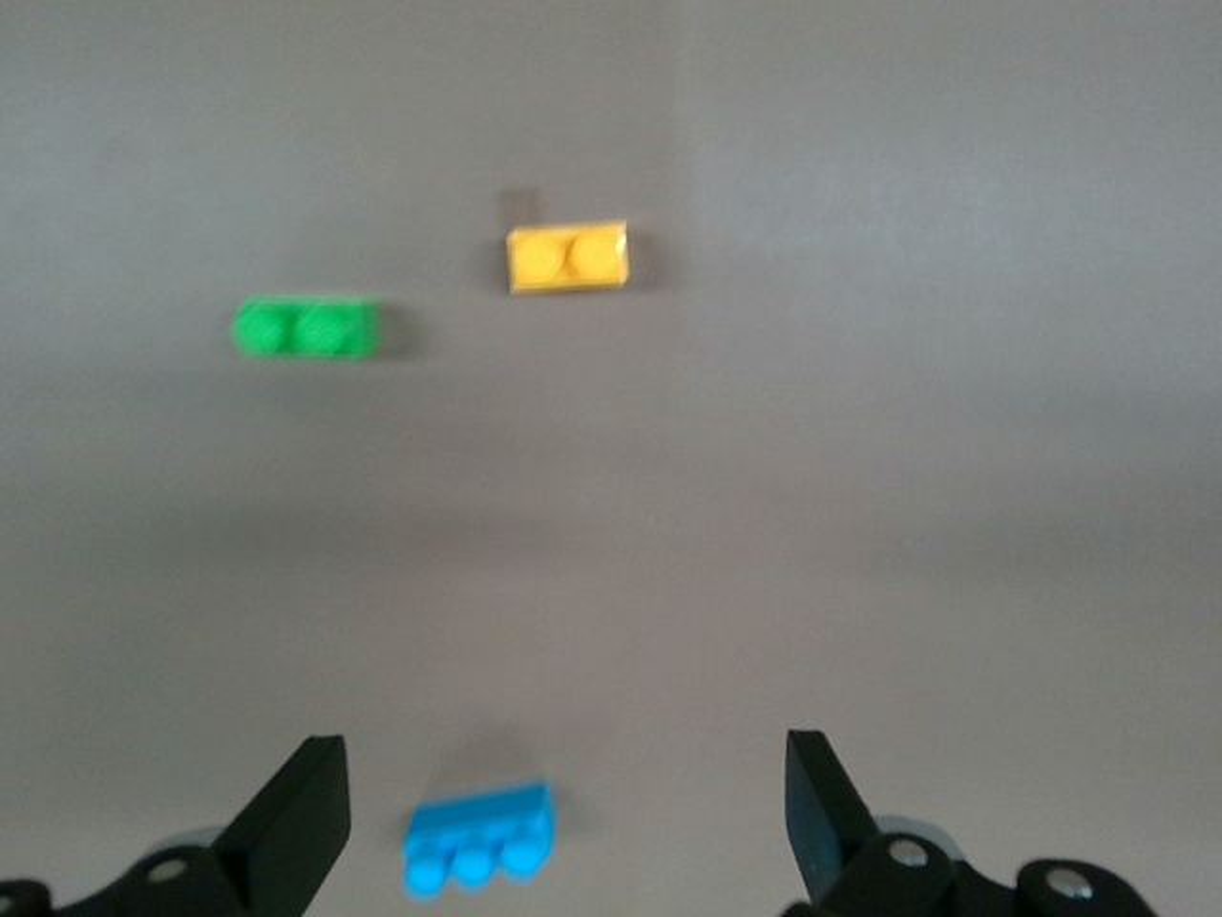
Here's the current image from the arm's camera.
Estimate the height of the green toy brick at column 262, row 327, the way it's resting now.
It's 5.4 centimetres tall.
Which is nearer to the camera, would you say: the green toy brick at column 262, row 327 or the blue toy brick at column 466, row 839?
Looks like the green toy brick.
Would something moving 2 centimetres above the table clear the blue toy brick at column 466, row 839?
no
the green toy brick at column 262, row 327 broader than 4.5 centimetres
no
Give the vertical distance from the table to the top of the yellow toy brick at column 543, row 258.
It reaches 4.7 centimetres.
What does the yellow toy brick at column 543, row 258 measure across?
Around 3.4 centimetres across.
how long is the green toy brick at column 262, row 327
About 7.6 centimetres, I think.
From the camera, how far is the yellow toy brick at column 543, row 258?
39.8 centimetres from the camera.
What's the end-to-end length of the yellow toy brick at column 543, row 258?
I'd guess 6.4 centimetres.
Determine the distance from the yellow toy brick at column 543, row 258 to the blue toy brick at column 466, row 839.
It's about 37.2 centimetres.
